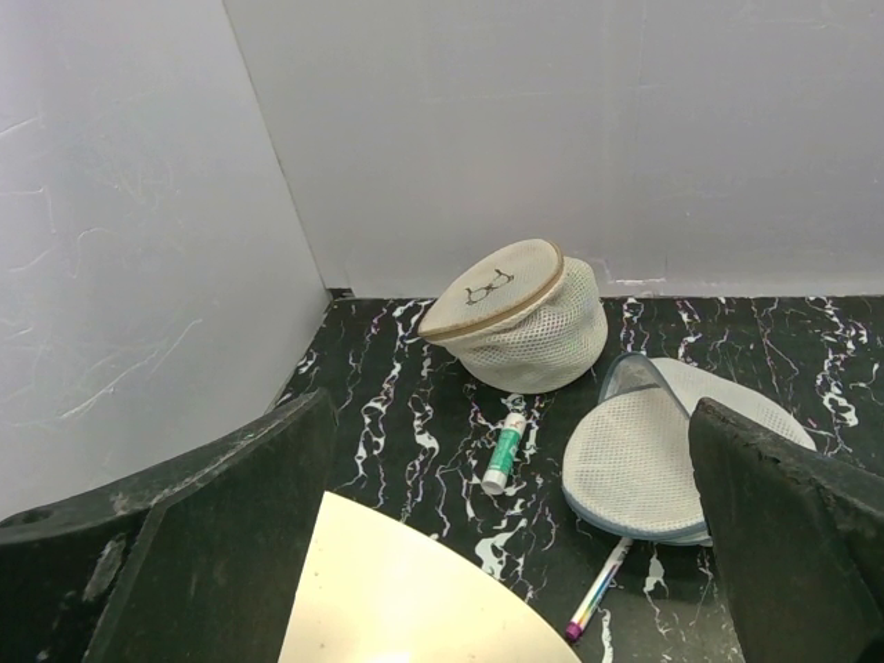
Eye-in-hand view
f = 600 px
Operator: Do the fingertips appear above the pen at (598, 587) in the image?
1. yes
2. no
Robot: 1
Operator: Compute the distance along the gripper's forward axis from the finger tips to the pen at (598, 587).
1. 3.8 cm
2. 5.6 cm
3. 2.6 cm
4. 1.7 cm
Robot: 2
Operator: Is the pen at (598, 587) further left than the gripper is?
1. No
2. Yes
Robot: 1
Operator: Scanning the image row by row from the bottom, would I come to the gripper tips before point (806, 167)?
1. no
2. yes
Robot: 2
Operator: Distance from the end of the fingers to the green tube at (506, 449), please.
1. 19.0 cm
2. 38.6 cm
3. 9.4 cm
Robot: 2
